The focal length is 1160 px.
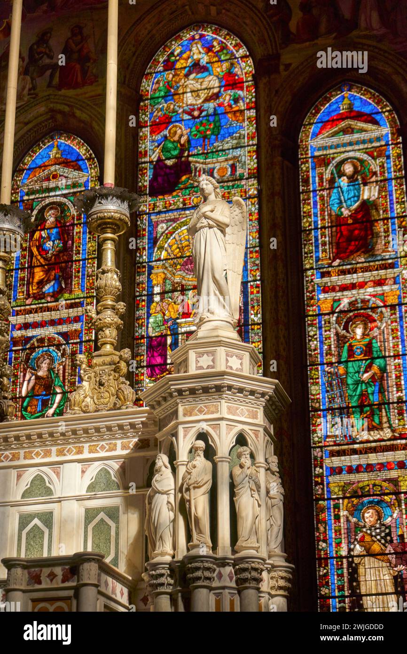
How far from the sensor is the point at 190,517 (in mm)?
7883

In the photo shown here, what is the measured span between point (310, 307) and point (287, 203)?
57.8 inches

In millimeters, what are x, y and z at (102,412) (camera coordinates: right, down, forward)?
(-777, 657, 8961)

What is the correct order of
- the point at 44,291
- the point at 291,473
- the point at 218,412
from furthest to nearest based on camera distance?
the point at 44,291 > the point at 291,473 > the point at 218,412

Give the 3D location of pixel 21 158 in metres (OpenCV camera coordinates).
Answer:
(-2.63, -2.44, 16.83)

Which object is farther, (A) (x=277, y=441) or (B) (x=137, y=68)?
(B) (x=137, y=68)

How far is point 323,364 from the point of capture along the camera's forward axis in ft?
45.3

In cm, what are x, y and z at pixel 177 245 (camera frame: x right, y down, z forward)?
(-34, -107, 1526)

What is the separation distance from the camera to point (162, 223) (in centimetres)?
1548

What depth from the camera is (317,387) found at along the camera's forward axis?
44.9 ft

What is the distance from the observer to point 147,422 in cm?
884

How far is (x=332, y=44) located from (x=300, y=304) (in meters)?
3.84

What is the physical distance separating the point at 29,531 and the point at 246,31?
31.1 ft

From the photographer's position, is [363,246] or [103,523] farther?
[363,246]

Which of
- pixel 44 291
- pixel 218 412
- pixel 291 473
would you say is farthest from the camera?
pixel 44 291

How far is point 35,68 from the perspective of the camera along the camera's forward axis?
17.1 metres

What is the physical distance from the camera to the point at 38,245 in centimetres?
1603

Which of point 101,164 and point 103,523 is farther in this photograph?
point 101,164

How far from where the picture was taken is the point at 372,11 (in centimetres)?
1555

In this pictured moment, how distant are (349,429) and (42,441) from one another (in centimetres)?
519

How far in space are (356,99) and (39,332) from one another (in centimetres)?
520

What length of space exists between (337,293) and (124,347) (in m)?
2.70

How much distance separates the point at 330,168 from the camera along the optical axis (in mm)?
15031
